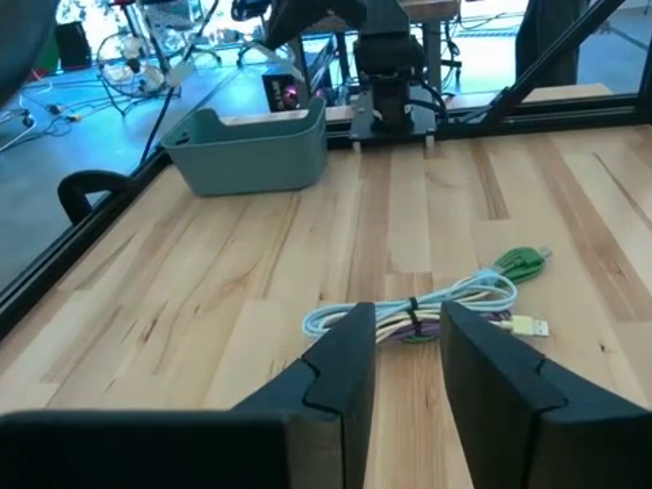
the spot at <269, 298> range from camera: 0.430 m
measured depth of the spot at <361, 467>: 0.082 m
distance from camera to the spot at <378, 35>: 0.581 m
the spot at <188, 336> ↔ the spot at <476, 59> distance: 3.664 m
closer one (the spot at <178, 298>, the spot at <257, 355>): the spot at <257, 355>
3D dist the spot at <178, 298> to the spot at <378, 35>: 0.415 m
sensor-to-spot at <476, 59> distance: 3.437 m
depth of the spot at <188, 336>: 0.409 m
